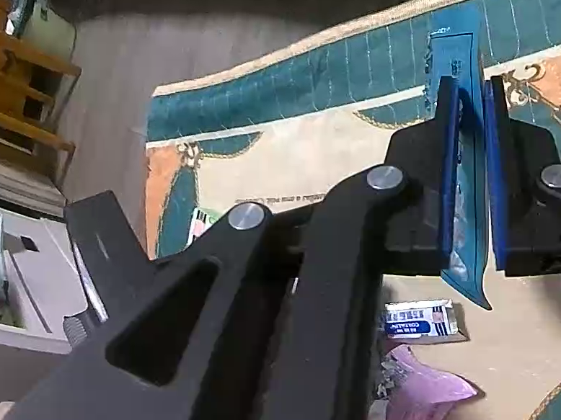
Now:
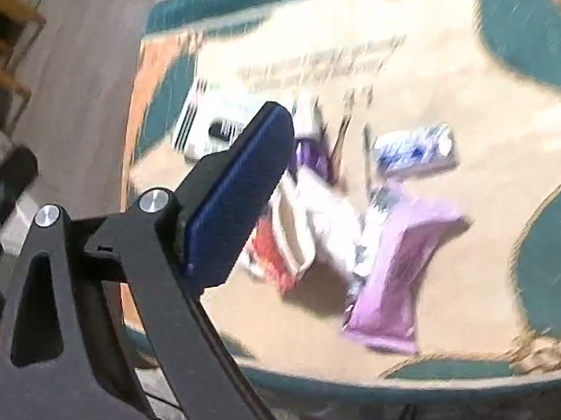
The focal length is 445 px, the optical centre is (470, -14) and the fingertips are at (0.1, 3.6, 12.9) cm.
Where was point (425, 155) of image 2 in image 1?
[432, 329]
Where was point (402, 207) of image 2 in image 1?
[411, 379]
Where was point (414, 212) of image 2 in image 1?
[421, 391]
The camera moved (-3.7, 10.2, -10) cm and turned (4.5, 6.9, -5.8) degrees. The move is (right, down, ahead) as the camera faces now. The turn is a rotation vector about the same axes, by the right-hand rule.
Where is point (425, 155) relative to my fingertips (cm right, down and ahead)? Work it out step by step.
In image 1: (432, 329)
Lens distortion: too large to triangulate
Estimated depth ≈ 28.2 cm
Right of the camera ≈ -3.1 cm
Down from the camera ≈ 11.3 cm
From the fingertips = (right, down, depth) - fingertips = (-3.1, 11.3, 28.2) - (0.1, 3.6, 12.9) = (-3.2, 7.7, 15.3) cm
Between the fingers? no
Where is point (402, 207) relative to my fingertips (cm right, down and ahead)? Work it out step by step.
In image 1: (411, 379)
Lens distortion: too large to triangulate
Estimated depth ≈ 25.5 cm
Right of the camera ≈ -4.3 cm
Down from the camera ≈ 14.0 cm
From the fingertips = (right, down, depth) - fingertips = (-4.3, 14.0, 25.5) - (0.1, 3.6, 12.9) = (-4.4, 10.4, 12.6) cm
Between the fingers? no
